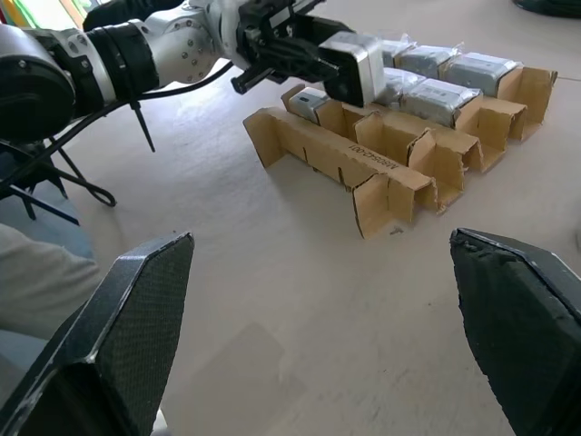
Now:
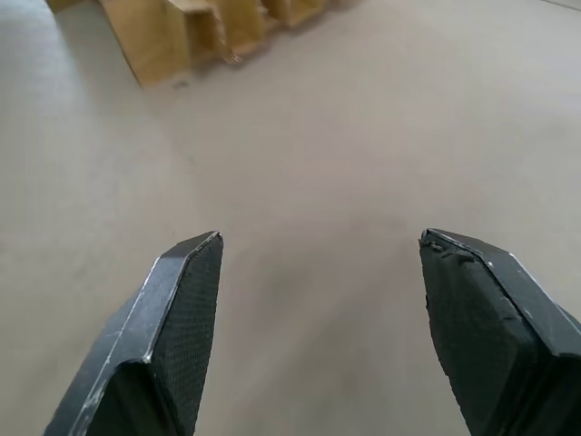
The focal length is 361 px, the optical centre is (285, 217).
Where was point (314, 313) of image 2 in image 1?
out of view
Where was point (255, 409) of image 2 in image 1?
out of view
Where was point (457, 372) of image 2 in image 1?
on the gripper
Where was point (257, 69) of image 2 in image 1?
[459, 213]
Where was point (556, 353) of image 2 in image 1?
on the gripper
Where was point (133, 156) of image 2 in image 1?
[380, 305]
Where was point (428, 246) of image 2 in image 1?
on the gripper
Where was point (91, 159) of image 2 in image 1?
[344, 307]
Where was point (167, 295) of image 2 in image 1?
on the gripper
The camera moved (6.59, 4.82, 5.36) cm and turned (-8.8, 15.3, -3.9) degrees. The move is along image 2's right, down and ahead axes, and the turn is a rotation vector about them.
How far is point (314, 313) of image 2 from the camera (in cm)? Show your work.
Match in image 1: out of view, so can't triangulate
Depth ~ 10.3 cm
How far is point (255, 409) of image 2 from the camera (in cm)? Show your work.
Match in image 1: out of view, so can't triangulate
Depth ~ 8.3 cm
